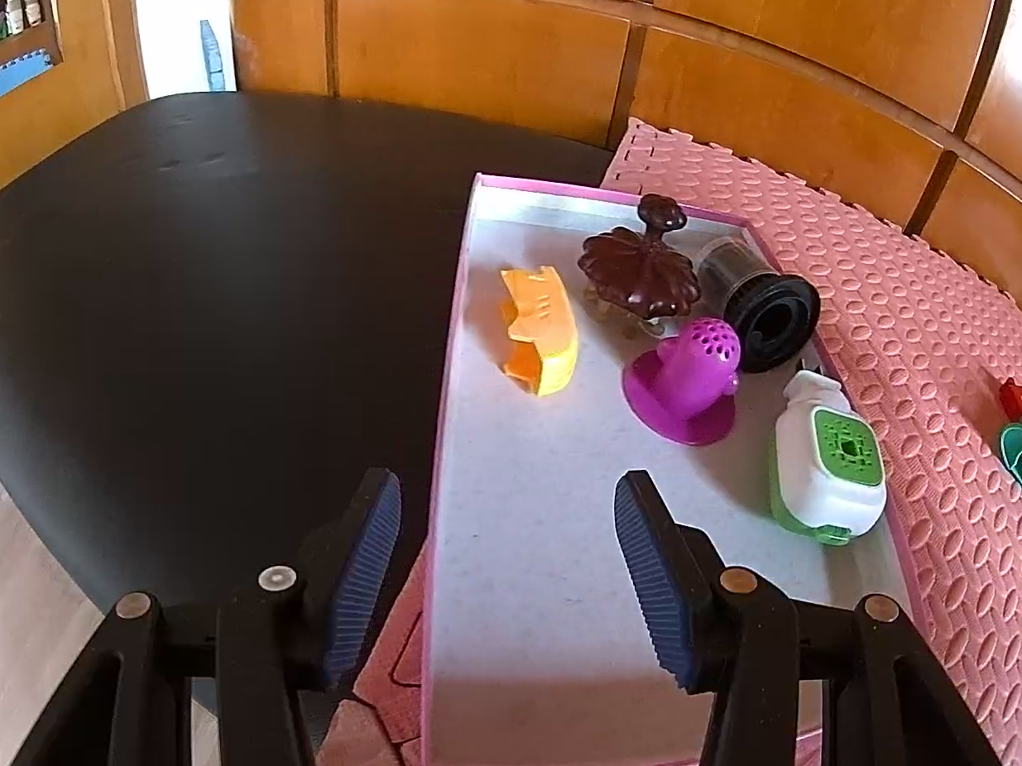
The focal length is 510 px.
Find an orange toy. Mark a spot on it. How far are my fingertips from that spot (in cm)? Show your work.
Where the fingertips would meet: pixel (505, 479), depth: about 13.1 cm
Orange toy: pixel (543, 332), depth: about 21.0 cm
Forward = object depth - fingertip depth = 21.0 - 13.1 = 7.9 cm
Right of the fingertips: about 1.5 cm
Down from the fingertips: about -4.1 cm
Total distance = sqrt(forward^2 + right^2 + down^2) = sqrt(7.9^2 + 1.5^2 + (-4.1)^2) = 9.0 cm
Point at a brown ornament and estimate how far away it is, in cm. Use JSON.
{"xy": [638, 270], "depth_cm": 23.8}
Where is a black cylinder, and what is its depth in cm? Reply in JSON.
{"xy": [762, 299], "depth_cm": 21.9}
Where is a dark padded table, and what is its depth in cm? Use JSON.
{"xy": [195, 265], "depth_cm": 31.6}
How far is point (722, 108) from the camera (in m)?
0.461
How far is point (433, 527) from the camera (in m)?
0.148
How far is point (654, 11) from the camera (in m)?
0.421
